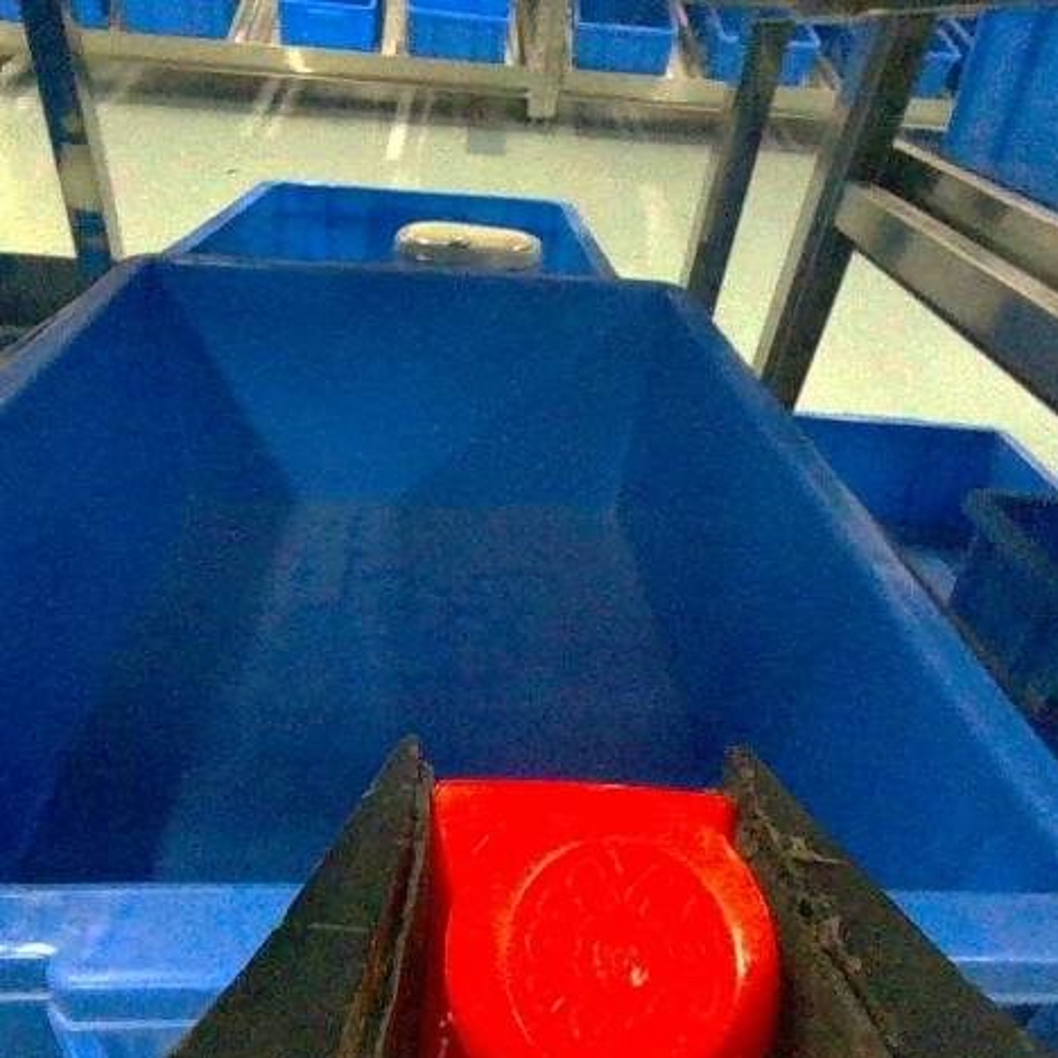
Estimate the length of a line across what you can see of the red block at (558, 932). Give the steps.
True size ≈ 2.8 cm
Edge pixels: (435, 932), (774, 932)
Size in the image = 774 − 435 = 339 px
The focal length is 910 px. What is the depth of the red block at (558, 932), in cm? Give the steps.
Depth = focal length × true size / size in the image = 910 × 2.8 / 339 = 7.5 cm
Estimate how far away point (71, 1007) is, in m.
0.168
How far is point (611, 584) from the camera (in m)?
0.598
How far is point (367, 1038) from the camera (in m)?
0.065
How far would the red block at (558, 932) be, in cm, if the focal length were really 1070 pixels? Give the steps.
Depth = focal length × true size / size in the image = 1070 × 2.8 / 339 = 8.8 cm
